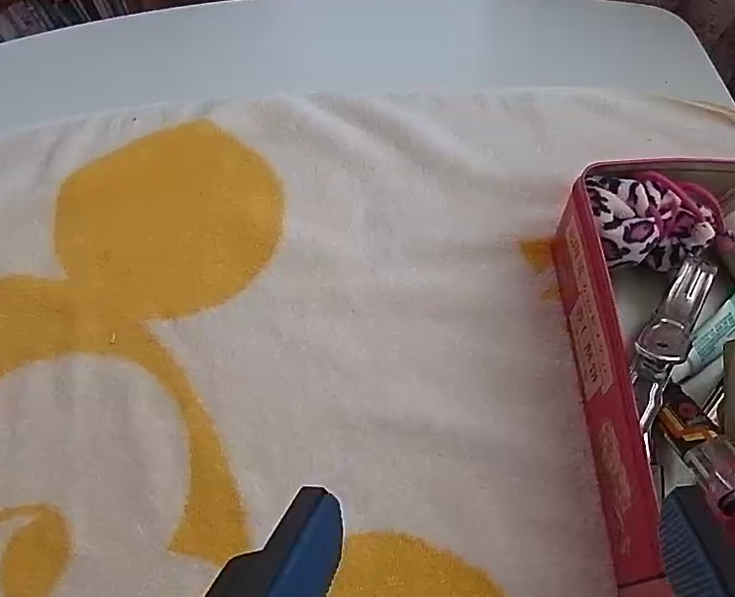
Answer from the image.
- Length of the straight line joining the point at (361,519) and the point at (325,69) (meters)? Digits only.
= 0.310
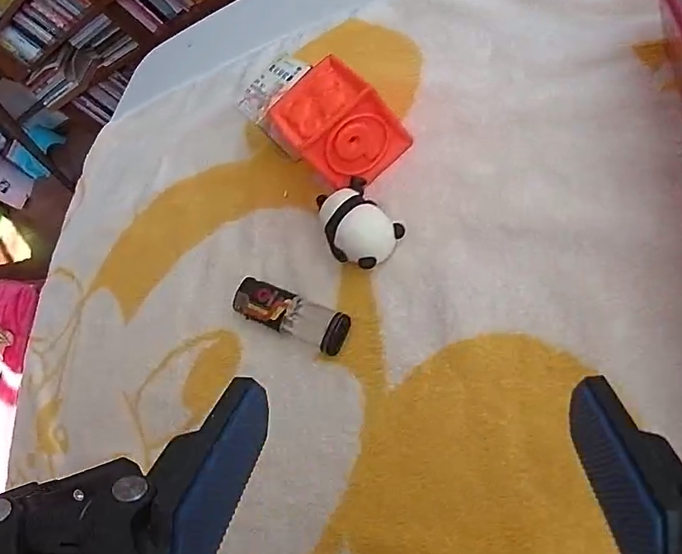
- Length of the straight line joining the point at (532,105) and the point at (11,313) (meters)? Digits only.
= 1.466
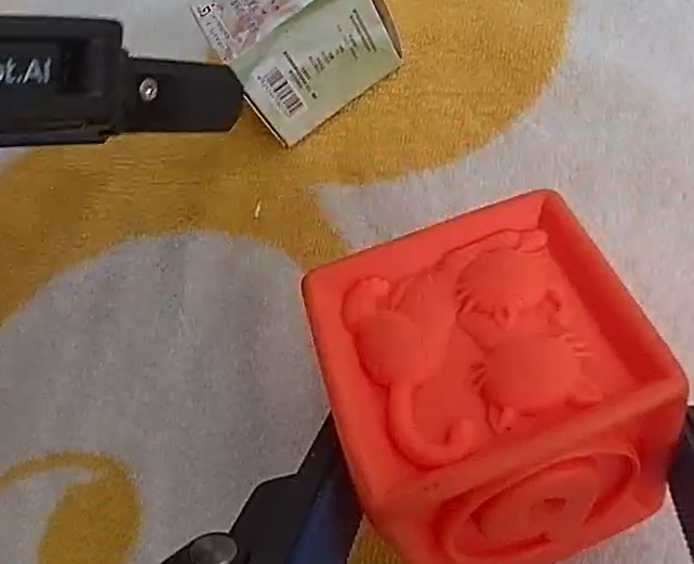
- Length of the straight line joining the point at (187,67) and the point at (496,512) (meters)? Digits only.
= 0.129
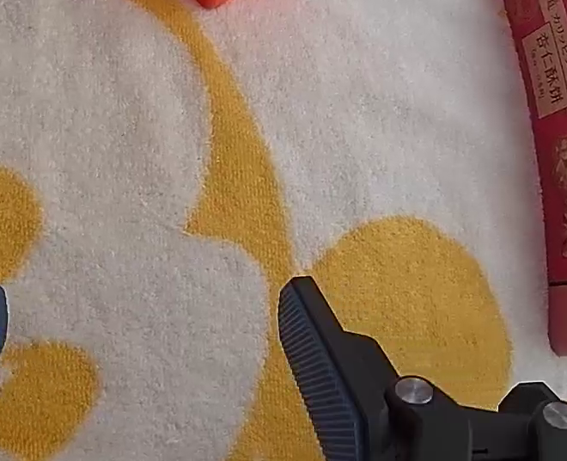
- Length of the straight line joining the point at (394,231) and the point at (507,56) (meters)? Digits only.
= 0.137
